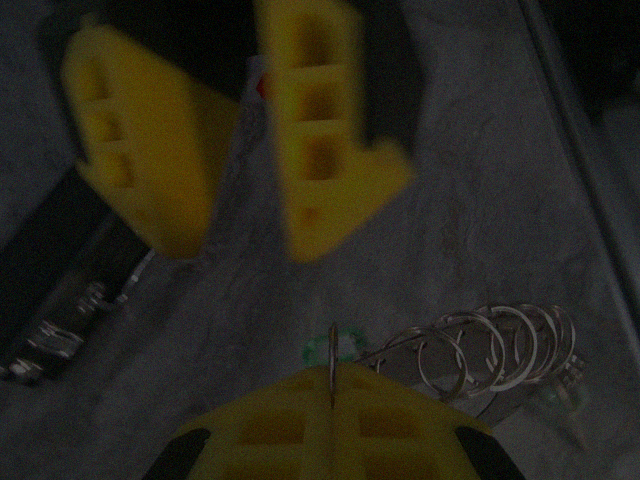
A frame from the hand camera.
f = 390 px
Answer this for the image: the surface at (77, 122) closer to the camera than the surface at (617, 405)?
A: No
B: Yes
B: Yes
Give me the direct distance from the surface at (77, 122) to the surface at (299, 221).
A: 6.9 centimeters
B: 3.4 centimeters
A: 6.9 centimeters
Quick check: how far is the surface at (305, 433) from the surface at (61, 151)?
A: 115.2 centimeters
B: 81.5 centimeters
B: 81.5 centimeters
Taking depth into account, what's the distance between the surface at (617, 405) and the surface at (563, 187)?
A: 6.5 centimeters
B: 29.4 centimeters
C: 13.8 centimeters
C: 13.8 centimeters
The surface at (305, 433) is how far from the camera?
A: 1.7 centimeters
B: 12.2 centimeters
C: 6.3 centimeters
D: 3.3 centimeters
C: 6.3 centimeters
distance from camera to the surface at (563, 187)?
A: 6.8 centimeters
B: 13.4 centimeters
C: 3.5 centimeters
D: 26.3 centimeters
D: 26.3 centimeters
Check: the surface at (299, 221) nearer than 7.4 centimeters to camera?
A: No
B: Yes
A: No
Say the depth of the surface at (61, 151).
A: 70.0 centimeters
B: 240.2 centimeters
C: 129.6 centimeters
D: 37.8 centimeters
A: 70.0 centimeters
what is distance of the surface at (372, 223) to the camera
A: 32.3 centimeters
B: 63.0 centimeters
A: 32.3 centimeters
